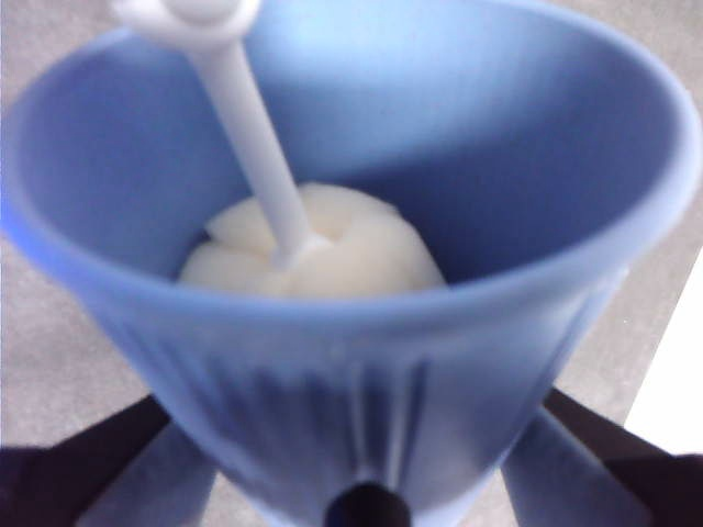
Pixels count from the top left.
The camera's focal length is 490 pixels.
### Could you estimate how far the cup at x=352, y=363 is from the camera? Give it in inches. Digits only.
1.9

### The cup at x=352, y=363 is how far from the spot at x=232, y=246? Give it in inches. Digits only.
2.4

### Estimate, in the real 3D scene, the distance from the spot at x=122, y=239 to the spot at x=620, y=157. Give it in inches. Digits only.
3.2

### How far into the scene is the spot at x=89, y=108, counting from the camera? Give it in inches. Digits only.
3.0

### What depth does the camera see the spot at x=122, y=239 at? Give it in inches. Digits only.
3.3

